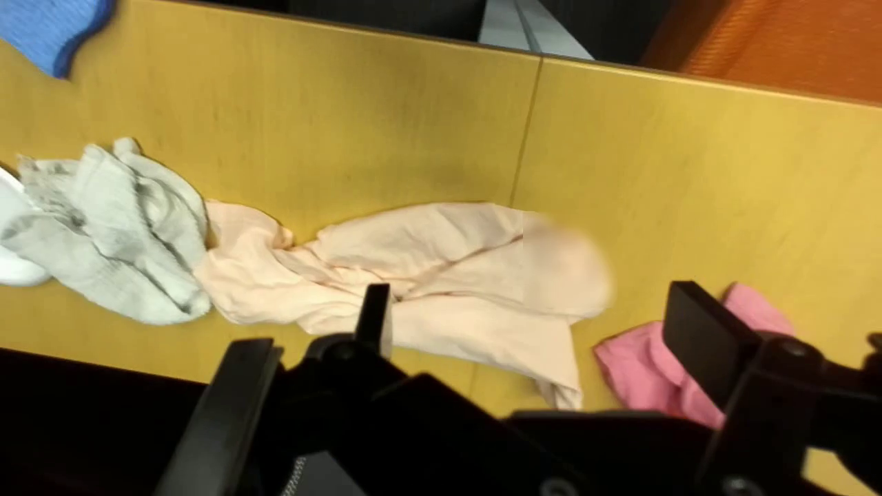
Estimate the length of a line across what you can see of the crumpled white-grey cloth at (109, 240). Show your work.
Real size ≈ 15.3 cm
Edges: (79, 292), (156, 163)
Apparent size = √((156 - 79)² + (292 - 163)²) = 150 px
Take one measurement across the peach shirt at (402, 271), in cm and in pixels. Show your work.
Real size ≈ 39.5 cm
Edges: (212, 222), (583, 319)
Apparent size = √((583 - 212)² + (319 - 222)²) = 383 px
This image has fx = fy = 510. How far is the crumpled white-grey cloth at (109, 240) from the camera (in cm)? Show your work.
Depth = focal length × real size / apparent size = 510 × 15.3 / 150 = 52.0 cm
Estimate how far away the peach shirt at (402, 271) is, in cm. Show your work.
Depth = focal length × real size / apparent size = 510 × 39.5 / 383 = 52.6 cm
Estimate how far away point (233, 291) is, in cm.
52.8
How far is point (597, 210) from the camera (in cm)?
48.1
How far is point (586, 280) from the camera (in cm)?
49.7
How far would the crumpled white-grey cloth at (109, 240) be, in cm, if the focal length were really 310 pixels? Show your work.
Depth = focal length × real size / apparent size = 310 × 15.3 / 150 = 31.6 cm
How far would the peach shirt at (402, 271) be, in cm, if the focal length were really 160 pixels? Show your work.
Depth = focal length × real size / apparent size = 160 × 39.5 / 383 = 16.5 cm
